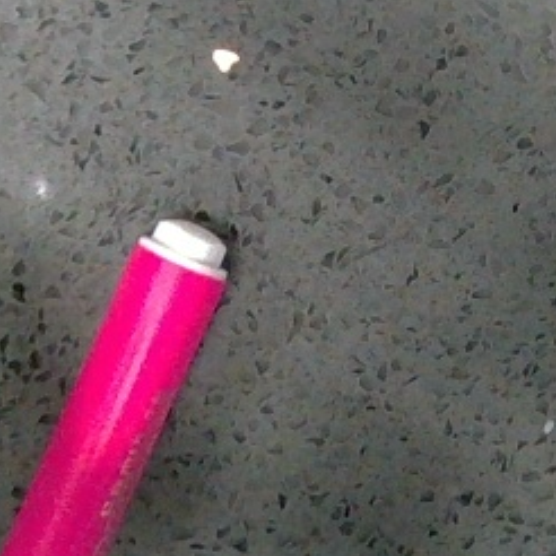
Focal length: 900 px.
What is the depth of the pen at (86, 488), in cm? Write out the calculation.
Real span: about 1.4 cm
Endpoints: (40, 468), (126, 506)
Apparent span = sqrt((126 - 40)^2 + (506 - 468)^2) = 94 px
Depth = focal length * real span / apparent span = 900 * 1.4 / 94 = 13.4 cm
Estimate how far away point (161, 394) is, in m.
0.131
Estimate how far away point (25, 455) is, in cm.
13.5
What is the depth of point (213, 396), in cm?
14.3
